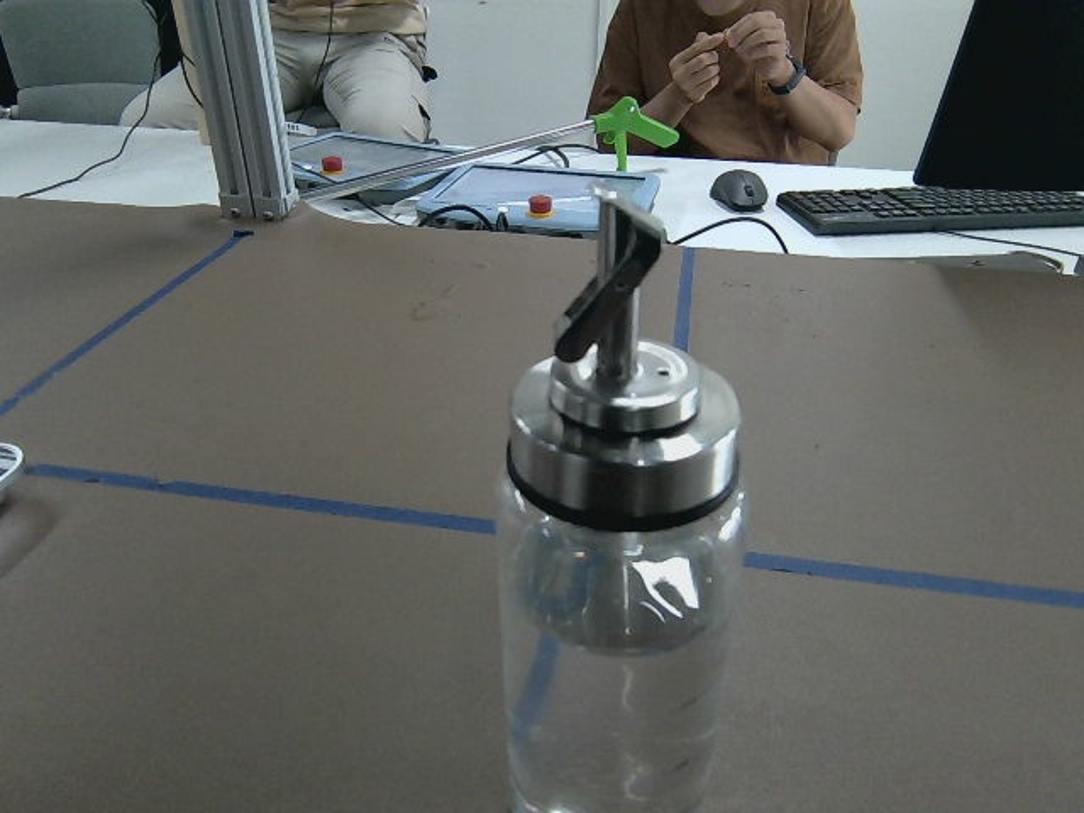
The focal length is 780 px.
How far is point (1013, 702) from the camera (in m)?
0.303
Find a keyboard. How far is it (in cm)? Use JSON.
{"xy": [951, 207], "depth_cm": 107.2}
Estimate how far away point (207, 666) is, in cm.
31.1
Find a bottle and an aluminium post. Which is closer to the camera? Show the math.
Bottle: at (619, 578), depth: about 16.3 cm
Aluminium post: at (246, 102), depth: about 67.3 cm
Depths: 16.3 < 67.3
Answer: bottle
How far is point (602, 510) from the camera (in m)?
0.158
